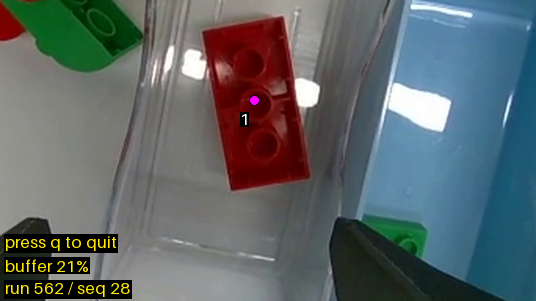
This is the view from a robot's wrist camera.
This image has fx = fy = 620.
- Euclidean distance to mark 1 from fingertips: 4.1 inches
